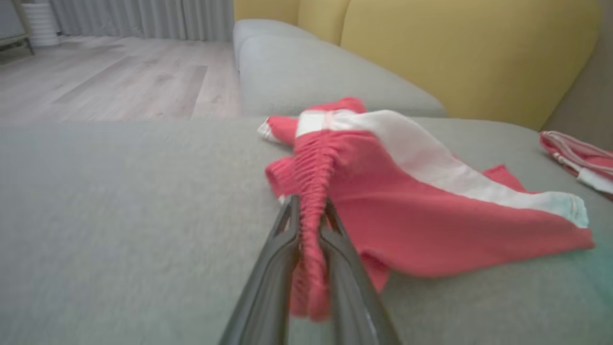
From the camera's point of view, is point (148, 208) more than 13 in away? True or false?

False.

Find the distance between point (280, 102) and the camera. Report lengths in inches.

21.6 in.

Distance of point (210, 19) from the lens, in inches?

113.3 in.

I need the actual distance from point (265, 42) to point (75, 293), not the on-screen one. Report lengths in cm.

120.1 cm.

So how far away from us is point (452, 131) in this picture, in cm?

39.6 cm.

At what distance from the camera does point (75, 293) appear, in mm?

129 mm.

